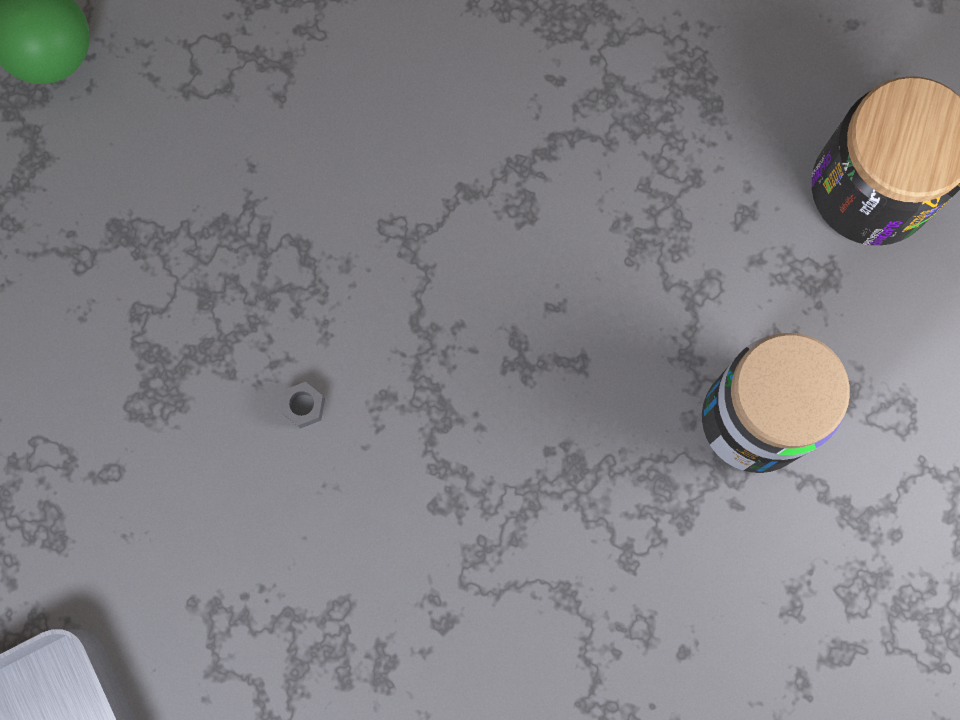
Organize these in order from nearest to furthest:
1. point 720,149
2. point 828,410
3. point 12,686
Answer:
point 828,410 < point 12,686 < point 720,149

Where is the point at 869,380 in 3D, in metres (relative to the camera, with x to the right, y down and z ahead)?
(0.259, 0.014, 0.911)

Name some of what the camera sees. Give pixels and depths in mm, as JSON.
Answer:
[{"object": "jar", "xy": [890, 161], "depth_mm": 834}, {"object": "nut", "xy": [296, 393], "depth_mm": 902}]

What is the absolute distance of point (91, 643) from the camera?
861 mm

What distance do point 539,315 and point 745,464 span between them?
169 mm

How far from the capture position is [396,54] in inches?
37.81

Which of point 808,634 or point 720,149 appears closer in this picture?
point 808,634

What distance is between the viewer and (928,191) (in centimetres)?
83.0

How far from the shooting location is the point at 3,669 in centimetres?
87.6

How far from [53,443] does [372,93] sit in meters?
0.322

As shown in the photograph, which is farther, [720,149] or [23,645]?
[720,149]

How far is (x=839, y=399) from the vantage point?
791 mm

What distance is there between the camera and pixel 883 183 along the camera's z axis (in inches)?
32.74

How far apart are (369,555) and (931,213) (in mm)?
422

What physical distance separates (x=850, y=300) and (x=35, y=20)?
57.2 centimetres

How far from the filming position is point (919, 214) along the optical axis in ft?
2.813

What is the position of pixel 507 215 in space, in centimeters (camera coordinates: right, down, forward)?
(1.9, -9.9, 93.6)

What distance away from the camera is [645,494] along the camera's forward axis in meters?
0.897
